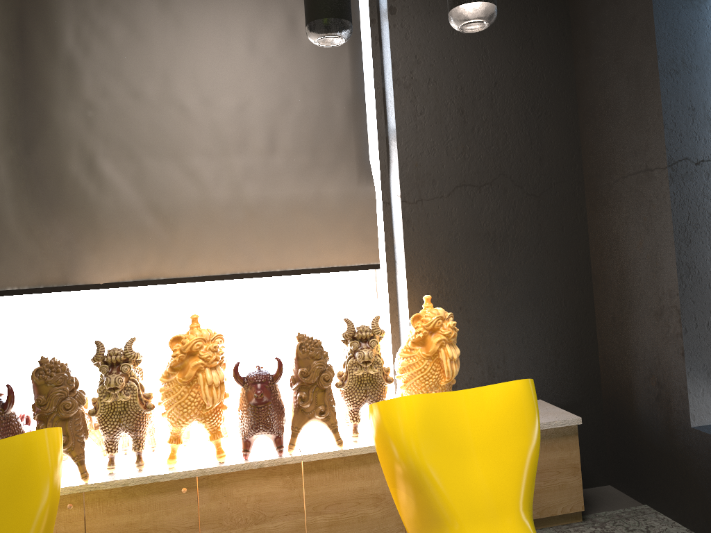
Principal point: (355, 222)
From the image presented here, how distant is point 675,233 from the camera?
9.42 ft

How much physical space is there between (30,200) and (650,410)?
10.9ft

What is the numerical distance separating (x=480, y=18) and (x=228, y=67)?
93.7 feet

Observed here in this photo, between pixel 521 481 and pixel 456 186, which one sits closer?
pixel 521 481

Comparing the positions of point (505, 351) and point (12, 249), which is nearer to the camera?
point (12, 249)

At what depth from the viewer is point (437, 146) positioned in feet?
11.1

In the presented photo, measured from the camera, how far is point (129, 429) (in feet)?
8.55

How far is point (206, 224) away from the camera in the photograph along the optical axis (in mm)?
3302

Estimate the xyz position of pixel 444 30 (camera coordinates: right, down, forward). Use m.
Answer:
(0.49, -1.07, 3.43)

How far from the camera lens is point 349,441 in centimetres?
285

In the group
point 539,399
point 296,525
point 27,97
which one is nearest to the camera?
point 296,525

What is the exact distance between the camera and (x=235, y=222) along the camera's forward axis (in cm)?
334

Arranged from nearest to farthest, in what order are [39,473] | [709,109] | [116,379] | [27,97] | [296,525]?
[39,473] < [116,379] < [296,525] < [709,109] < [27,97]

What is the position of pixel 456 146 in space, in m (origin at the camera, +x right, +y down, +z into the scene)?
(0.56, -0.42, 3.40)

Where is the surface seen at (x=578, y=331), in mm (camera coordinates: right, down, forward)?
(1263, 621, 3486)

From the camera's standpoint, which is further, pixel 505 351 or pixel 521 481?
pixel 505 351

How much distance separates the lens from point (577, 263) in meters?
3.51

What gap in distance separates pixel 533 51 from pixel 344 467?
8.11 ft

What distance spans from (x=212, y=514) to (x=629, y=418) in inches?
85.5

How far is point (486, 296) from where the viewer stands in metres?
3.38

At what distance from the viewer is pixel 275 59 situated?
11.3 ft

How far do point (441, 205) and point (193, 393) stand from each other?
1.61 metres

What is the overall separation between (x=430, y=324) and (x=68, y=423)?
1.58 m
